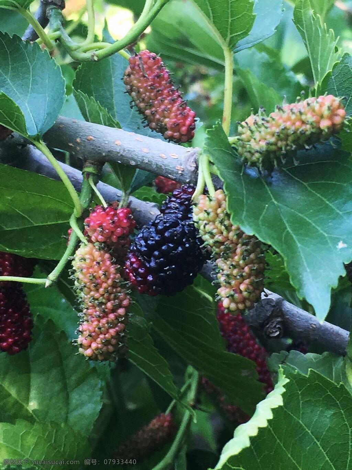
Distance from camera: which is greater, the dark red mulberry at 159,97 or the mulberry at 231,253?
Looks like the dark red mulberry.
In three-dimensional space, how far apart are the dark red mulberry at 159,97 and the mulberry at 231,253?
Best guess: 0.049m.
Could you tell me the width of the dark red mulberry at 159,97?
Just about 0.010m.
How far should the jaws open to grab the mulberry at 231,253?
Something like 0.010m.
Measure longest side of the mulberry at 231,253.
About 0.025m, I think.
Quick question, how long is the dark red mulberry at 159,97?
Around 0.024m, longest side.
